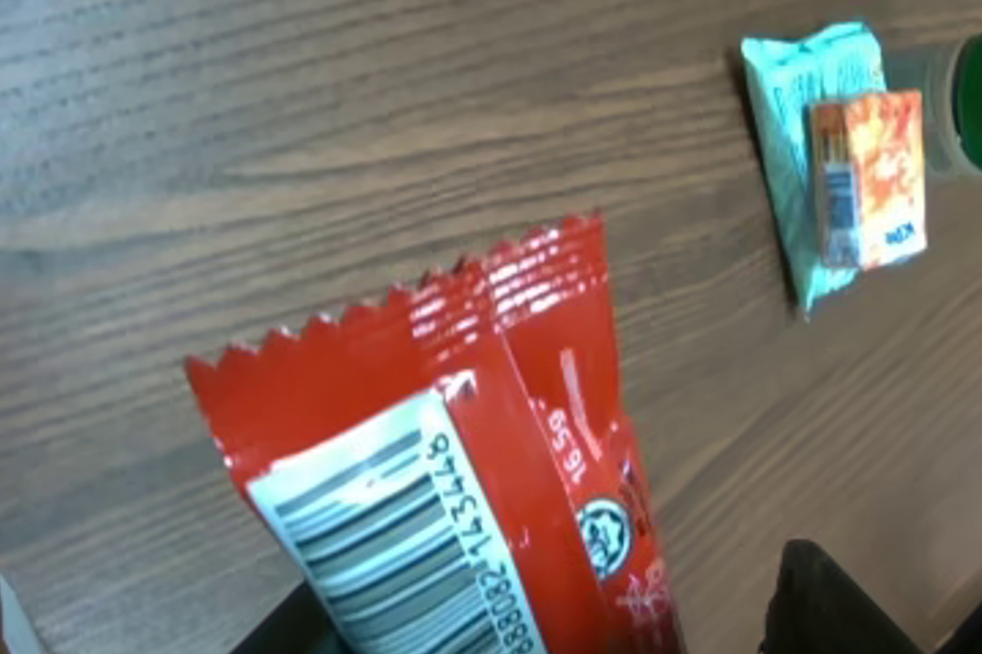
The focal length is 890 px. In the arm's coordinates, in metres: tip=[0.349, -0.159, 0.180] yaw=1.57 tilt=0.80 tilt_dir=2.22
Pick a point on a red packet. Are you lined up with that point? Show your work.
Red packet: pixel (482, 507)
Going straight down, the gripper lands at: (557, 589)
Offset right in the picture ≈ -0.017 m
Offset up in the picture ≈ 0.014 m
Picture right, in the arm's axes = (cos(yaw), sin(yaw)) = (cos(1.57), sin(1.57)) = (0.001, 1.000)
Picture up, in the arm's axes = (-sin(yaw), cos(yaw)) = (-1.000, 0.001)
Move = offset right × picture right + offset up × picture up = -0.017 × (0.001, 1.000) + 0.014 × (-1.000, 0.001) = (-0.014, -0.017) m
Target = tip + move = (0.349, -0.159) + (-0.014, -0.017) = (0.335, -0.176) m
Length of the move = √((-0.014)² + (-0.017)²) = 0.022 m
Lined up (within 0.02 m)? 0.022 ≥ 0.02, so no
